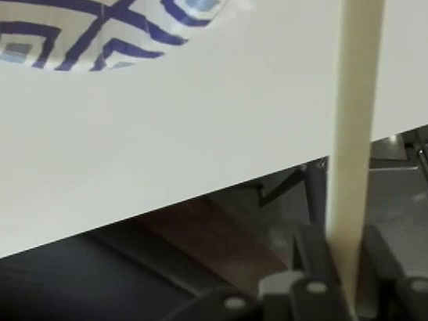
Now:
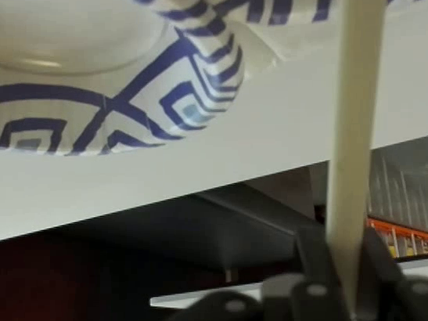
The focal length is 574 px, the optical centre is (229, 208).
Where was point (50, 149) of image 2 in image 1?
[40, 59]
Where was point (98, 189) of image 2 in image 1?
[81, 187]
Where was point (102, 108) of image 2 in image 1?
[100, 16]
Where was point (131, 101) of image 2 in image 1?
[131, 6]
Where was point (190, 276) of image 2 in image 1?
out of view
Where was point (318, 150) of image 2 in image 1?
[314, 142]
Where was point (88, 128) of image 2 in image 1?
[83, 38]
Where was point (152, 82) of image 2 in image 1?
out of view
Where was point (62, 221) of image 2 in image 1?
[38, 241]
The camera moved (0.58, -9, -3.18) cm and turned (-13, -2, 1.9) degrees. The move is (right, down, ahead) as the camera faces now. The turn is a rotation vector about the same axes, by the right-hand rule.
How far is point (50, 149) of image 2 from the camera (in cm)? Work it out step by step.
Match in image 1: (40, 59)
Lens distortion: small
Corrected for the turn = (40, 59) rotated by (13, 2, -1.9) degrees = (39, -82)
Disparity in y = -82 - 149 = -231 px
Pixels from centre = -82 - 208 = -290 px
Depth = (focal length * move down - pixels from centre * move ahead) / disparity = (574 * (-9) - (-290) * (-3.18)) / (-231) = (-5166 - 922.2) / (-231) = -6088.2 / (-231) = 26.4 cm
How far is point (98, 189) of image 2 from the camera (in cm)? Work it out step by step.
Match in image 1: (81, 187)
Lens distortion: small
Corrected for the turn = (81, 187) rotated by (13, 2, -1.9) degrees = (95, 59)
Disparity in y = 59 - 189 = -130 px
Pixels from centre = 59 - 208 = -149 px
Depth = (focal length * move down - pixels from centre * move ahead) / disparity = (574 * (-9) - (-149) * (-3.18)) / (-130) = (-5166 - 473.82) / (-130) = -5639.82 / (-130) = 43.4 cm
